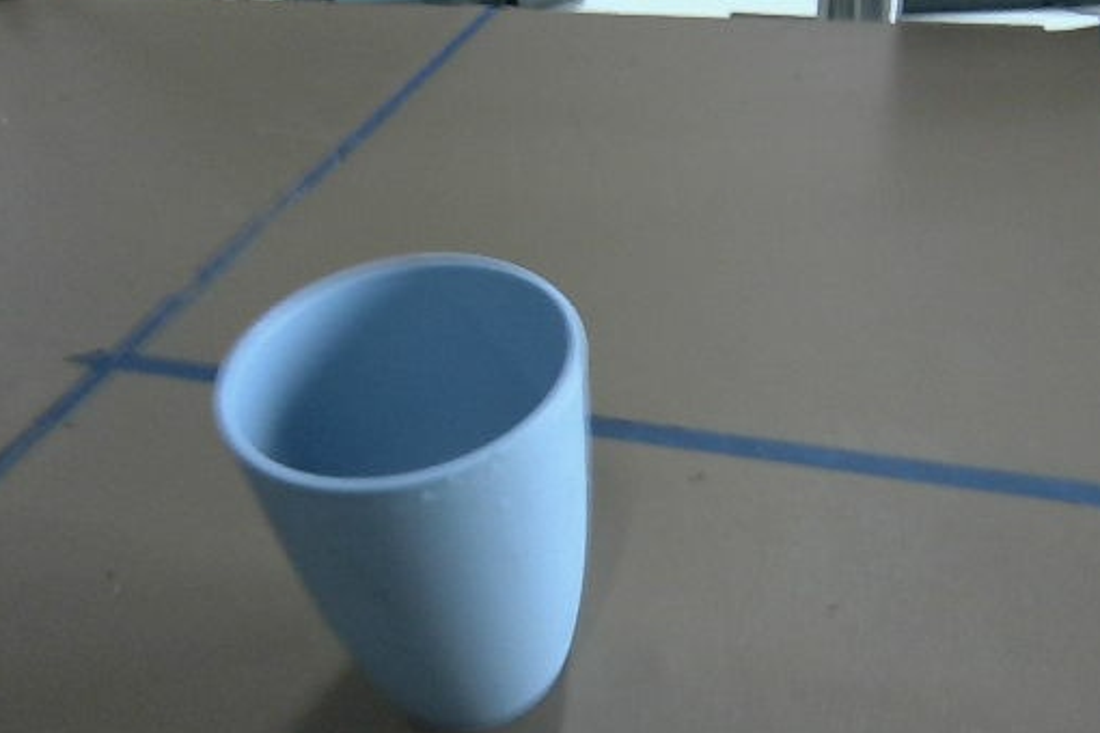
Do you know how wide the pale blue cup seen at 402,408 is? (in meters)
0.073 meters.
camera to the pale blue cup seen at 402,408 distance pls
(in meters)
0.261 meters.
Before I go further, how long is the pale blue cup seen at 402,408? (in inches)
4.5 inches.
